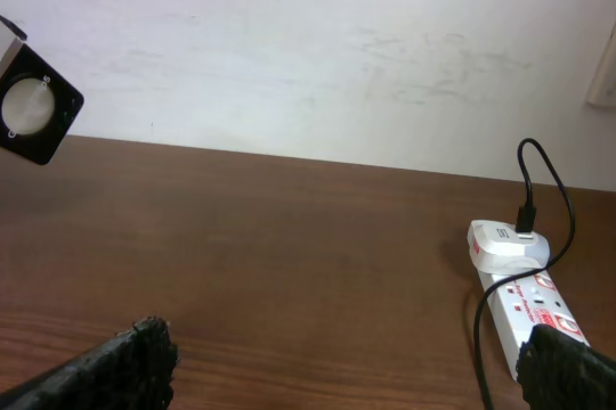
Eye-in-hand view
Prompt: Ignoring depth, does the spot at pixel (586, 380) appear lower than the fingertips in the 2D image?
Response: Yes.

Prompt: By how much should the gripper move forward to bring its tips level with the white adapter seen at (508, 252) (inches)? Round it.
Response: It's 9 inches.

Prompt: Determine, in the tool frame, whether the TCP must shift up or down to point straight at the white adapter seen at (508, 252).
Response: Shift down.

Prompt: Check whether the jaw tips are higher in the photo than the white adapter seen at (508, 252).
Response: No.

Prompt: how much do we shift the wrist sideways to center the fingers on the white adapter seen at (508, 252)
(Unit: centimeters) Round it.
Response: Maybe 15 centimeters right.

